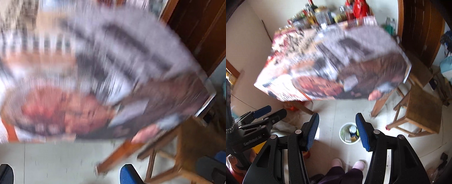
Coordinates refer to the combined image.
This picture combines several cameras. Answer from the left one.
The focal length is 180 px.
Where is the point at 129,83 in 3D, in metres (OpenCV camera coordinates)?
(0.025, -0.013, 0.271)

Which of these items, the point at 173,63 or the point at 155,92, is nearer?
the point at 155,92

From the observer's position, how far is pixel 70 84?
0.24m

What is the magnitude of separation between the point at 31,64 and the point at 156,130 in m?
0.32

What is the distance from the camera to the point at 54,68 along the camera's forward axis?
24.0 cm

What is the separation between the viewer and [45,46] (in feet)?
0.87

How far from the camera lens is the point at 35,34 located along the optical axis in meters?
0.28

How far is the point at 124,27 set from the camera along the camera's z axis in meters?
0.39

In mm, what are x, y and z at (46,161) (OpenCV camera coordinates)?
(-325, 348, 804)

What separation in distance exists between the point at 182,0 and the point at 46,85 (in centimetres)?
197.4

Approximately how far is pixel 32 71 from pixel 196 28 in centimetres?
185.1

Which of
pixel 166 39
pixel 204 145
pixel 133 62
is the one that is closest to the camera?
pixel 133 62

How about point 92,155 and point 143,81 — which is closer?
point 143,81

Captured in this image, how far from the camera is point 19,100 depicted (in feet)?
0.76

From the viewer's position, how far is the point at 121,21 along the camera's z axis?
0.41 metres

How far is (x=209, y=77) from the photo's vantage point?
5.459 feet

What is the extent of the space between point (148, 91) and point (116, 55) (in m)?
0.08
